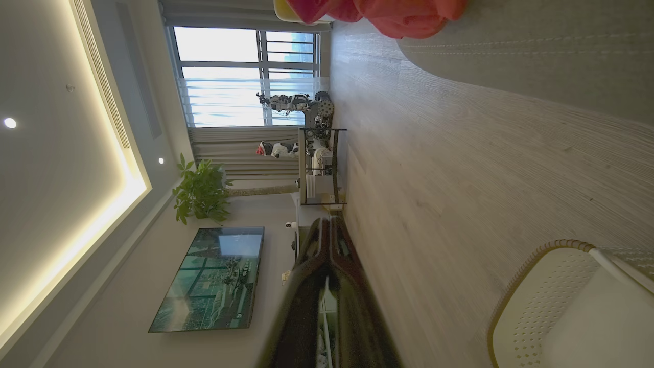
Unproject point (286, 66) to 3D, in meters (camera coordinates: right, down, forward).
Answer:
(-0.580, -1.712, 3.702)

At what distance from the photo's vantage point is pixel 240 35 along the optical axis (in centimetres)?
345.0

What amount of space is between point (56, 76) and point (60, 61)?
0.164m

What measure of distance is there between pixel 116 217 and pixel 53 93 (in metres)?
1.372

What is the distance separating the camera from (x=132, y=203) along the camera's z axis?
3041 millimetres

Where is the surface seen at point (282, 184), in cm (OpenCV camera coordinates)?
(-59.1, 2.1, 347.3)

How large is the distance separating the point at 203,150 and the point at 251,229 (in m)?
1.744

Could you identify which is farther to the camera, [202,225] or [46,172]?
[202,225]

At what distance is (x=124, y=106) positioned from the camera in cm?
300.1

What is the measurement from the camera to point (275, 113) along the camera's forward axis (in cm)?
387.0

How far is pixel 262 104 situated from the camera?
345.4cm

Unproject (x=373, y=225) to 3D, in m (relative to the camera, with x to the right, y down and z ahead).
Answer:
(0.322, 0.284, 1.720)

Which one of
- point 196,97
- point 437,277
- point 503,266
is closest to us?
point 503,266

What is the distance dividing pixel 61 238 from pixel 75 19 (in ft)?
7.093

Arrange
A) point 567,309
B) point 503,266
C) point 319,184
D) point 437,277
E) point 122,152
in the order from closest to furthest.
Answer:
point 567,309 < point 503,266 < point 437,277 < point 319,184 < point 122,152

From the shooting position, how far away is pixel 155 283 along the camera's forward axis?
2.531 meters

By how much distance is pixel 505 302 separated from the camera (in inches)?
15.56

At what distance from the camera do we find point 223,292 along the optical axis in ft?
7.778

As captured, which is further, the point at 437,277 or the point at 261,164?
the point at 261,164

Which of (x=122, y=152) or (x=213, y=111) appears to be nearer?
(x=122, y=152)

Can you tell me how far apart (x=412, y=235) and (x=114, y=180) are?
11.286 ft

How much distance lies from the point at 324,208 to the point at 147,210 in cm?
247.0

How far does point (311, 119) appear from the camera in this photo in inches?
137.04
